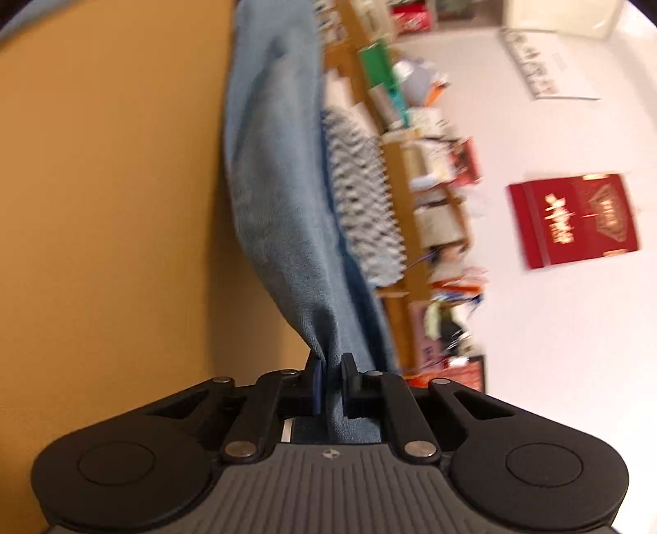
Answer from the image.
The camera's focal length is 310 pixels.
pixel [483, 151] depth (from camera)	116.7 centimeters.
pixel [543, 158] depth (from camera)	106.8 centimeters.
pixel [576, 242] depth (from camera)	102.6 centimeters.
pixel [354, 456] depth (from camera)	6.2 centimeters.
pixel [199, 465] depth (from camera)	5.3 centimeters.
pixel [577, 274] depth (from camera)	102.6 centimeters.
